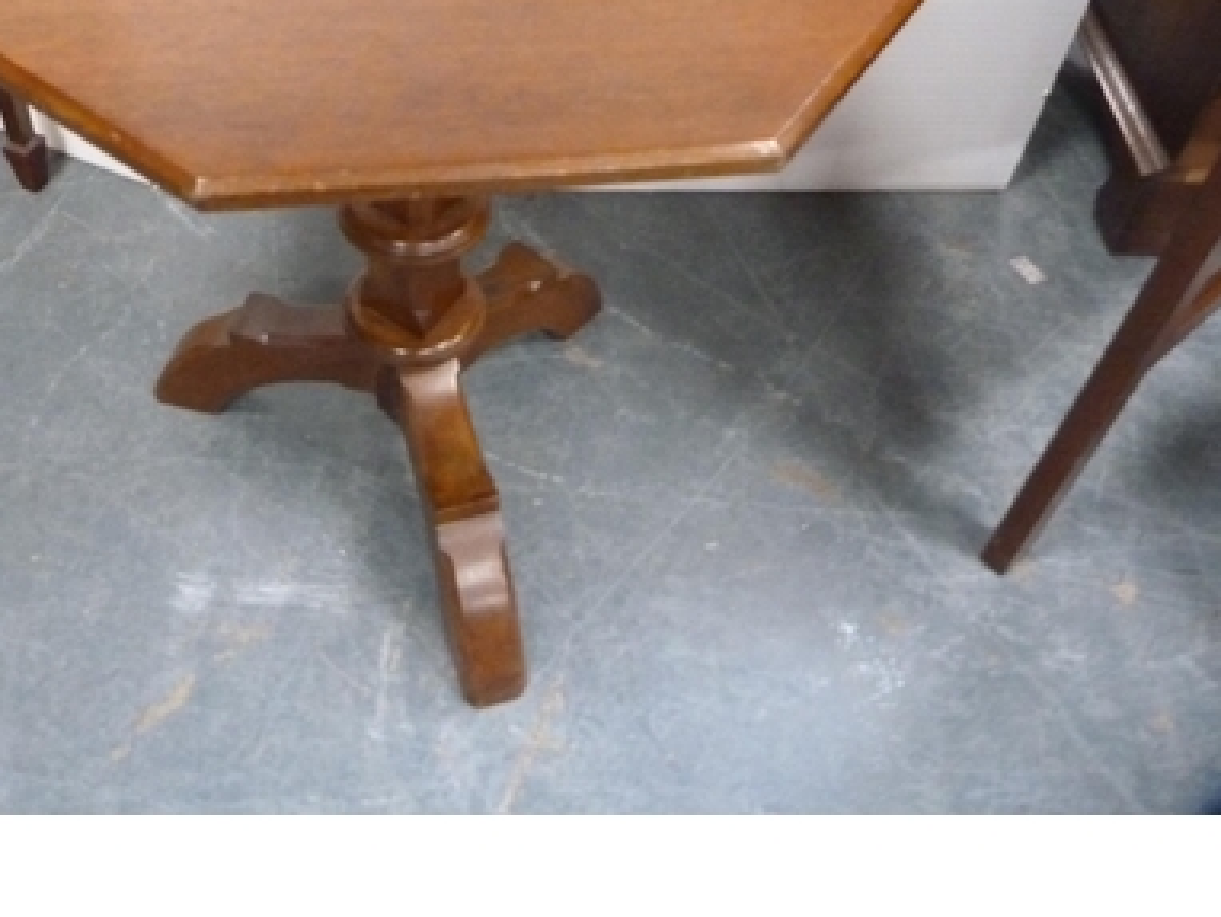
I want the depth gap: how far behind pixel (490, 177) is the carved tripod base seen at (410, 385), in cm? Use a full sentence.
The depth gap between pixel (490, 177) and the farther carved tripod base seen at (410, 385) is 34.1 centimeters.
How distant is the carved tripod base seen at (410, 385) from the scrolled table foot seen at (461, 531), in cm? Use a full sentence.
In the real scene, the scrolled table foot seen at (461, 531) and the carved tripod base seen at (410, 385) are separated by 9.6 centimeters, point to point.
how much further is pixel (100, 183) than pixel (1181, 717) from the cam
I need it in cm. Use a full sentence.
The range offset of pixel (100, 183) beyond pixel (1181, 717) is 31.0 centimeters.
